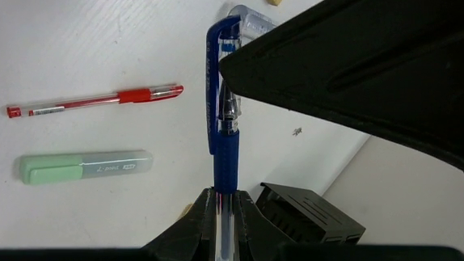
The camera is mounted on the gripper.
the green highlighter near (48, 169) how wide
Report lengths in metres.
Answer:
0.021 metres
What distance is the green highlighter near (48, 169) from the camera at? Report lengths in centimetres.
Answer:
Depth: 25.7 centimetres.
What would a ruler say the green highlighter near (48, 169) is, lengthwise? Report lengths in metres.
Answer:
around 0.119 metres
